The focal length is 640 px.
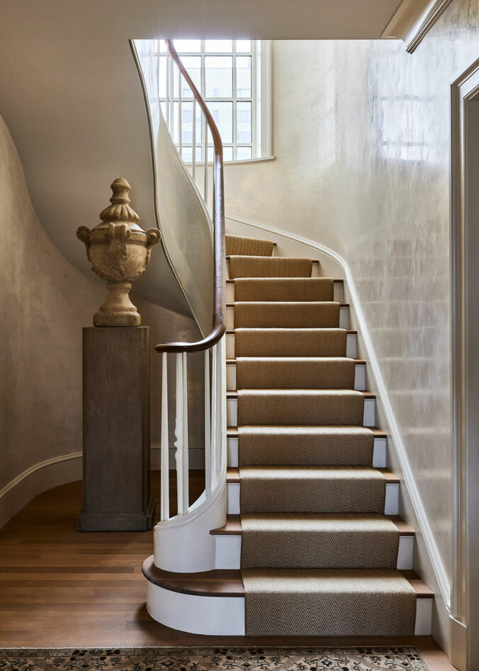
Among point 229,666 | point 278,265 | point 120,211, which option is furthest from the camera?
point 278,265

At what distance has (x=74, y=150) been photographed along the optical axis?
4.15 meters

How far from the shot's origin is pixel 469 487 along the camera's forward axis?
2199 millimetres

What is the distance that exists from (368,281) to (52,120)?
6.89 feet

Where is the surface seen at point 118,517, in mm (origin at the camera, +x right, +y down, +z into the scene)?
(-720, 1083, 3817)

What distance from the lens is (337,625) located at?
2437 mm

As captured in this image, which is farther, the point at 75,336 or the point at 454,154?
the point at 75,336

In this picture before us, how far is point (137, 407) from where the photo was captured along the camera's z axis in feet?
12.7

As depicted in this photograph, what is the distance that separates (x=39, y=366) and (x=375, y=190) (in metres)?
2.80

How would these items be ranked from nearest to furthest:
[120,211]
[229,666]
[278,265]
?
1. [229,666]
2. [120,211]
3. [278,265]

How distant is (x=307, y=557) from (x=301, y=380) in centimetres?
124

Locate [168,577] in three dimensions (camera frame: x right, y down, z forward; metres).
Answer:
(-0.28, 0.97, 2.57)

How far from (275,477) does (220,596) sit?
68 cm

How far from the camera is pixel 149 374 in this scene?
4025 mm

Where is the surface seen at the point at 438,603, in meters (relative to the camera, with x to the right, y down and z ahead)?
(0.75, 1.02, 2.41)

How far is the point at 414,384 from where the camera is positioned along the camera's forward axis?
9.21 feet

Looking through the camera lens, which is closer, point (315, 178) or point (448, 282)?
point (448, 282)

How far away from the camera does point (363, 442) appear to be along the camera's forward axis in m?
3.22

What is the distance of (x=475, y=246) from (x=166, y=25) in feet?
5.40

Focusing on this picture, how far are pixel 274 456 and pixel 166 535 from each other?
0.77 m

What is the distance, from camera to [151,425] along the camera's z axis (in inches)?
226

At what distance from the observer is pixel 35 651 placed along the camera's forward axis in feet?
7.54

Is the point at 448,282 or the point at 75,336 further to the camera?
the point at 75,336
